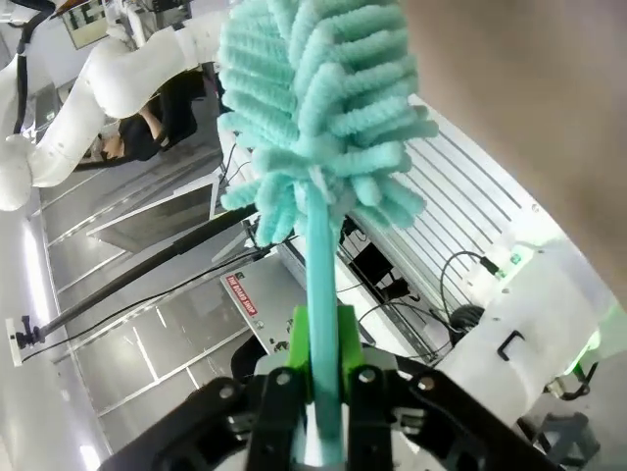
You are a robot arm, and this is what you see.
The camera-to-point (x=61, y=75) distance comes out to 172.9 inches.
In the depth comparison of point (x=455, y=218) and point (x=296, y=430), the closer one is point (x=296, y=430).
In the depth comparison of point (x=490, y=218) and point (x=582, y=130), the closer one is point (x=582, y=130).
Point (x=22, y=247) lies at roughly 111.0 inches from the camera.
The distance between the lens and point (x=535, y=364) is 11.2 inches.
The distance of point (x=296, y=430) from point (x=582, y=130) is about 8.9 inches.
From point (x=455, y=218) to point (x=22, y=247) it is 156.9 inches.
